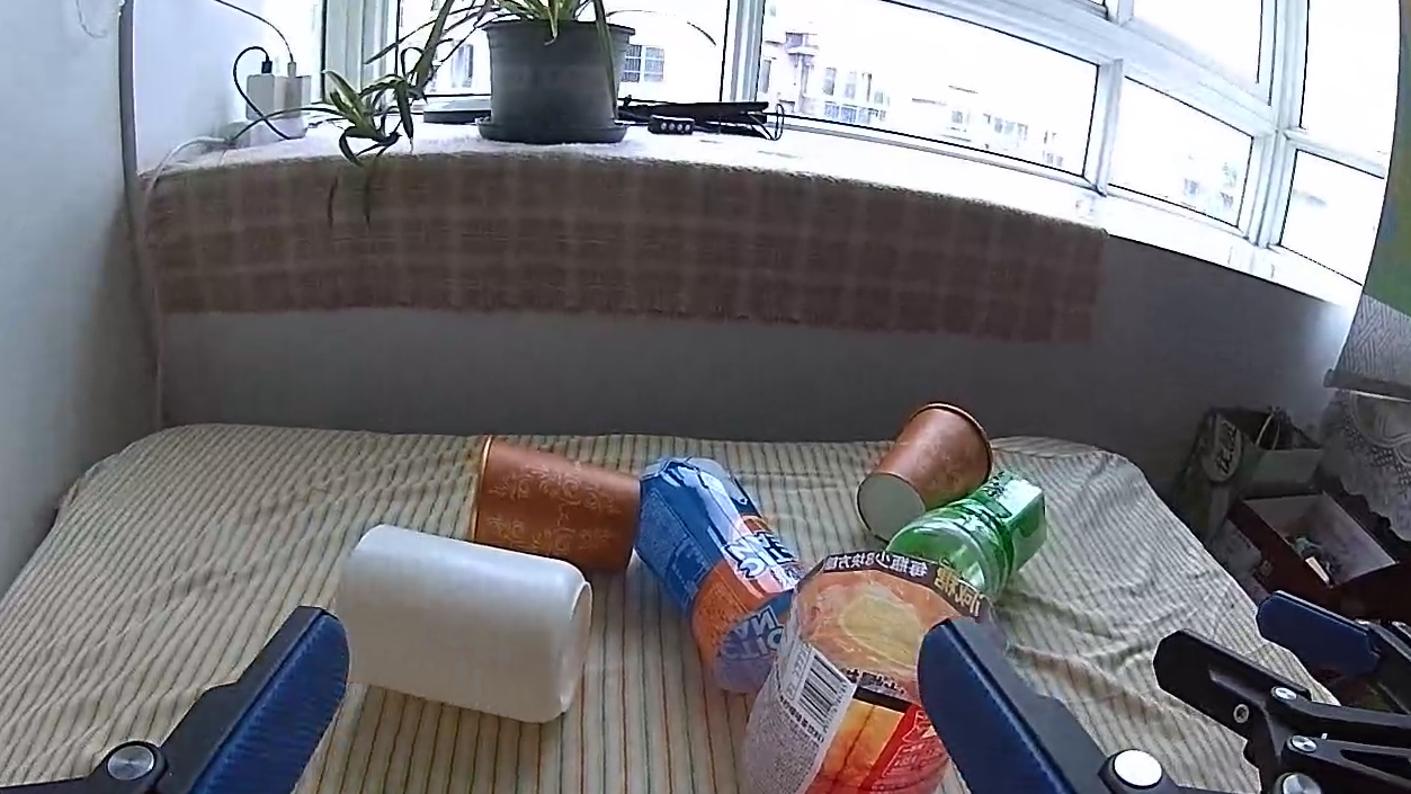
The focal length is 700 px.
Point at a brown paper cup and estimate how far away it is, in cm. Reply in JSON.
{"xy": [545, 505], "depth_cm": 34.7}
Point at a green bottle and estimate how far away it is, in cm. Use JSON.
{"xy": [983, 535], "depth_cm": 31.9}
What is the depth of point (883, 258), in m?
0.569
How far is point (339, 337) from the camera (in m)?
0.566
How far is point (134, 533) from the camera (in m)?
0.362
